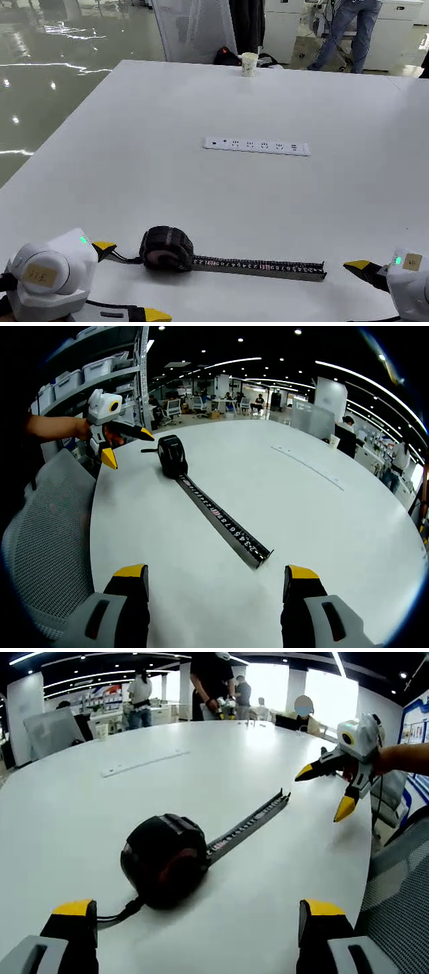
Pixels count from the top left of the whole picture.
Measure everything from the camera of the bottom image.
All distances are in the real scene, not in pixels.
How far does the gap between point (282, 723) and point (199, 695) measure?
0.874 meters

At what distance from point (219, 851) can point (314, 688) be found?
606.6cm

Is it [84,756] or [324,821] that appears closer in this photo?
[324,821]

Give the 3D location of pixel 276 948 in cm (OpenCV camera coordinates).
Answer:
(6.6, 13.7, 14.1)

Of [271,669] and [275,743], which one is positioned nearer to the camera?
[275,743]

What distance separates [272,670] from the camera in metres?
4.387

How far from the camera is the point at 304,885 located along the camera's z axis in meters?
0.206

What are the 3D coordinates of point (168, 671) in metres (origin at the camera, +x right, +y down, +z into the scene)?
(-1.659, -5.376, 5.196)

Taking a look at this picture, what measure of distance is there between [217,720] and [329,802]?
128.7 centimetres

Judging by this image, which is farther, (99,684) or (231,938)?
(99,684)

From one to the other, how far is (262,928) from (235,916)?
1.26 inches

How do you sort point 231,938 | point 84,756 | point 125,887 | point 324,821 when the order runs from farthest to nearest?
point 84,756 > point 324,821 > point 125,887 > point 231,938

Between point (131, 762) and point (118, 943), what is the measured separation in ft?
1.621

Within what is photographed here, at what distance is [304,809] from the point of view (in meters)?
0.358

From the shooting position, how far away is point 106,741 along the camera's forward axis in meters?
0.752

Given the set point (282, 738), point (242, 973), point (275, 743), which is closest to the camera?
point (242, 973)

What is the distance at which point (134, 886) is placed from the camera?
0.145 metres

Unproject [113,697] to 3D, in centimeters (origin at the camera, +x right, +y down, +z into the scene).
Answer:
(-335.6, -399.8, 459.0)

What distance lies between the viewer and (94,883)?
17.8cm

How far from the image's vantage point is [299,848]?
262mm

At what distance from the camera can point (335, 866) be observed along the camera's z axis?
23.3 centimetres

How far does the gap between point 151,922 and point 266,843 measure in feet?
0.633

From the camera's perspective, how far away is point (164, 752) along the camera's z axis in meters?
0.581
